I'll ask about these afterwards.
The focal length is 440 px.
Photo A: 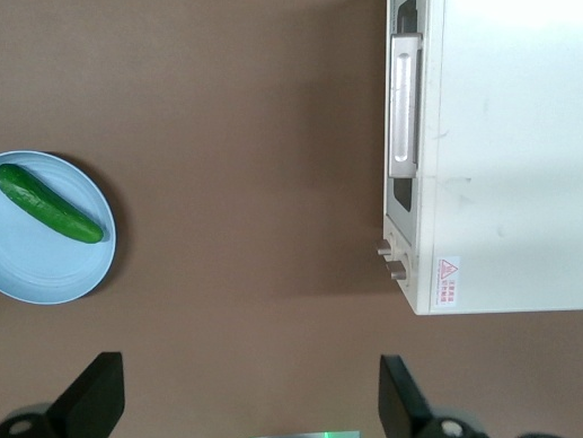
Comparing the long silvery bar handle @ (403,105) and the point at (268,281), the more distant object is the point at (268,281).
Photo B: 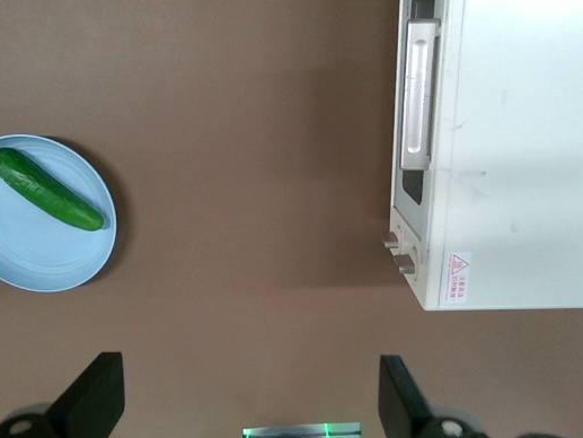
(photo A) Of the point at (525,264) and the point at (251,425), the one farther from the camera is the point at (251,425).
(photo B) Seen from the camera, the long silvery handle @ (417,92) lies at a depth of 15.3in.
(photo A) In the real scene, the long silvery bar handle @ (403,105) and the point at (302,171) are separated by 9.1in, point to point.
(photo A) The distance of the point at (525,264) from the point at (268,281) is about 13.8in.
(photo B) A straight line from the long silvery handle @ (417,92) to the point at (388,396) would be 12.7in long.
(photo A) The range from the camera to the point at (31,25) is 21.7in.
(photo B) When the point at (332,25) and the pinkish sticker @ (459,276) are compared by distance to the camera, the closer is the pinkish sticker @ (459,276).
